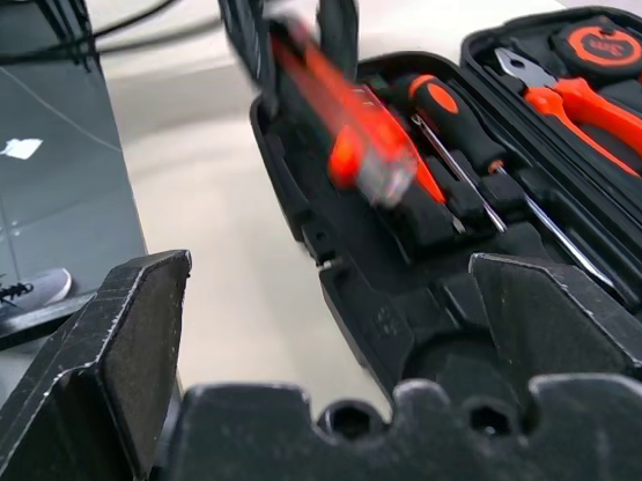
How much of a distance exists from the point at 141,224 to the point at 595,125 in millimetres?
272

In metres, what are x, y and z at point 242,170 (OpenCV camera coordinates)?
(-0.049, -0.044, 0.285)

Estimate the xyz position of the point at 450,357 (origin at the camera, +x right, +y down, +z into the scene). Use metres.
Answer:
(0.053, 0.049, 0.190)

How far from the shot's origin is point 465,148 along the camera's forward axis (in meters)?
0.262

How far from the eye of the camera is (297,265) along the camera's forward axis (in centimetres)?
24.0

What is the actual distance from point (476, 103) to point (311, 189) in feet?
0.377

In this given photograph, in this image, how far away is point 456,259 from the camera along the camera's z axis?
22.9cm

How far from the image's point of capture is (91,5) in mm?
426

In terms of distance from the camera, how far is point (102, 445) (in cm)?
6.1

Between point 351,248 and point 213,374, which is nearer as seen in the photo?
point 213,374

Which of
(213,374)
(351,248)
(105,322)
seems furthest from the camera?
(351,248)

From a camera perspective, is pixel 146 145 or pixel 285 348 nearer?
pixel 285 348

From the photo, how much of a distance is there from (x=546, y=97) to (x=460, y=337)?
167 mm

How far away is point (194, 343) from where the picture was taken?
21.3 cm

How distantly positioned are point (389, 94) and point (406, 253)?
12.0 centimetres

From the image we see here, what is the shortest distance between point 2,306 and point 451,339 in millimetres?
1115

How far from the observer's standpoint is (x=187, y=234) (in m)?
0.255

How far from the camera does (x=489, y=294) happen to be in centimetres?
9.6

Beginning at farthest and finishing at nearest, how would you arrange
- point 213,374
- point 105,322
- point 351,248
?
point 351,248 > point 213,374 > point 105,322

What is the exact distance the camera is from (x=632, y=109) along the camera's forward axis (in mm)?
275

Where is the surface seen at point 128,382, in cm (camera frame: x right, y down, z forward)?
(-2.7, 2.0, 6.3)

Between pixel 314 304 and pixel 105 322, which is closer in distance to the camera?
pixel 105 322

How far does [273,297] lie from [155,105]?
0.622 feet
